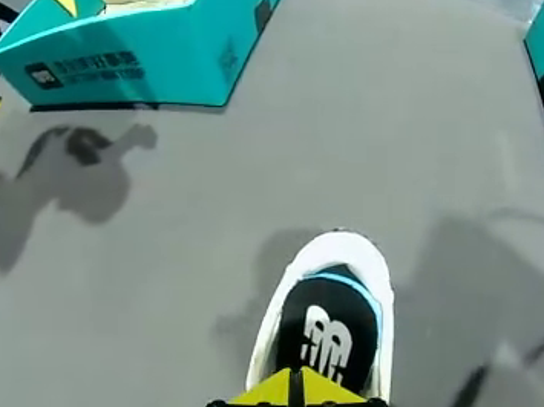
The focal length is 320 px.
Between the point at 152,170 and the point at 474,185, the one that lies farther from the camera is the point at 152,170.
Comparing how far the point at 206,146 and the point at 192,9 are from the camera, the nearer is the point at 192,9.
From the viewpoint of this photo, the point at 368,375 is 157 mm away.
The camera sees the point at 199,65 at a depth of 293 mm.
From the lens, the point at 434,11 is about 397 mm away.
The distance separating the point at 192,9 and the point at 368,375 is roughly 295 mm.
